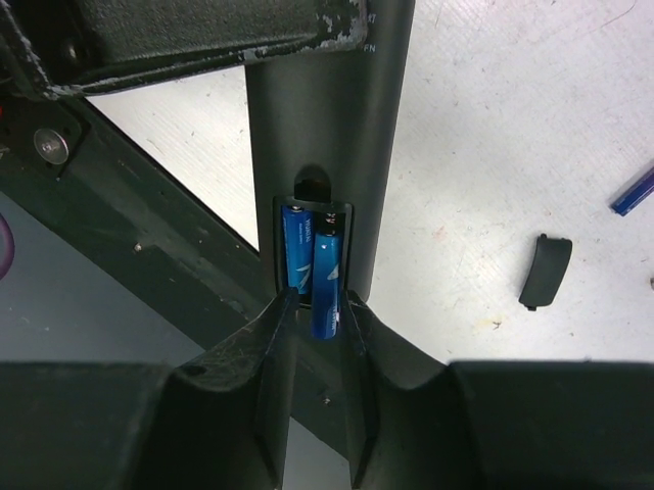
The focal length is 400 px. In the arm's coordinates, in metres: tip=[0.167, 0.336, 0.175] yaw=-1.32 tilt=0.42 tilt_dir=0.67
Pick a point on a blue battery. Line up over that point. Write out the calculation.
Blue battery: at (298, 219)
Going straight down, the gripper lands at: (317, 291)
Error right in the image ≈ -0.007 m
Error up in the image ≈ 0.031 m
Image right, in the arm's axes = (cos(yaw), sin(yaw)) = (cos(-1.32), sin(-1.32)) = (0.248, -0.969)
Image up, in the arm's axes = (-sin(yaw), cos(yaw)) = (0.969, 0.248)
Move = error right * image right + error up * image up = -0.007 * (0.248, -0.969) + 0.031 * (0.969, 0.248) = (0.028, 0.014) m
Goal = tip + move = (0.167, 0.336) + (0.028, 0.014) = (0.195, 0.350) m
Length of the move = sqrt(0.028^2 + 0.014^2) = 0.031 m
Already lined up (within 0.02 m)? 0.031 >= 0.02, so no
